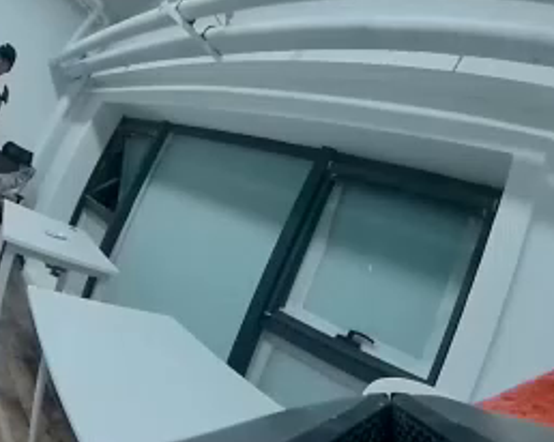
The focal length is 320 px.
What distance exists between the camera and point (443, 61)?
1016mm

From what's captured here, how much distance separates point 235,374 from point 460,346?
766mm

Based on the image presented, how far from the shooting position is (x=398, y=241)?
52.51 inches

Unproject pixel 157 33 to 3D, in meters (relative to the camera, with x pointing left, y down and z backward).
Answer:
(0.814, -1.176, -1.986)

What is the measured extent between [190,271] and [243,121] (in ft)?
3.10

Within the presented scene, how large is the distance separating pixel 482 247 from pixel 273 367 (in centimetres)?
110.0

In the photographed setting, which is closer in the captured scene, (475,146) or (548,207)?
(548,207)

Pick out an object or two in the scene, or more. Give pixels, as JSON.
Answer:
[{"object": "watermelon wedge", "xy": [546, 400]}]

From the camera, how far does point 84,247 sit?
1.90 m

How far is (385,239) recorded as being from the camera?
1.38 m

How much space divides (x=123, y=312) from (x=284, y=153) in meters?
1.13

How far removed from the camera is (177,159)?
2.52 meters

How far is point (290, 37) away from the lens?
4.209ft

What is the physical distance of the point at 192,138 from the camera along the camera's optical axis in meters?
2.50

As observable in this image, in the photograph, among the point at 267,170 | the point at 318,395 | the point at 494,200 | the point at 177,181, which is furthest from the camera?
the point at 177,181

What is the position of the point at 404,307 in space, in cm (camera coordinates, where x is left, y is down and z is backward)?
(-51.3, 36.6, -123.4)

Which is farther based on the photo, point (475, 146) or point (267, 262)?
point (267, 262)

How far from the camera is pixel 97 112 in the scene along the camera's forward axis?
3.11 metres
